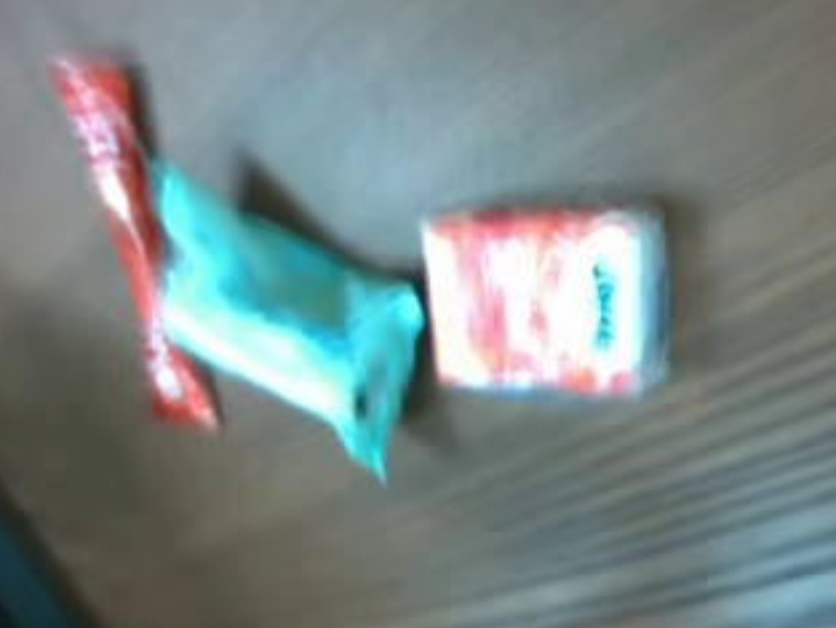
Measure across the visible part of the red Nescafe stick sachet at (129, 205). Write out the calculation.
Physical size ≈ 15.9 cm
Endpoints: (84, 59), (197, 425)
Size in the image = √((197 - 84)² + (425 - 59)²) = 383 px
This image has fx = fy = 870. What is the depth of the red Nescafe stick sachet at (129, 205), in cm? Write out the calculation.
Distance = focal length · physical size / size in the image = 870 · 15.9 / 383 = 36.1 cm
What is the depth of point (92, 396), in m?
0.436
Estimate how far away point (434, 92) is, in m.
0.290
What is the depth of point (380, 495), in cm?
36.8
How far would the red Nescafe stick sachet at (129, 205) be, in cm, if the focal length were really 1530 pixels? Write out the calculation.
Distance = focal length · physical size / size in the image = 1530 · 15.9 / 383 = 63.5 cm
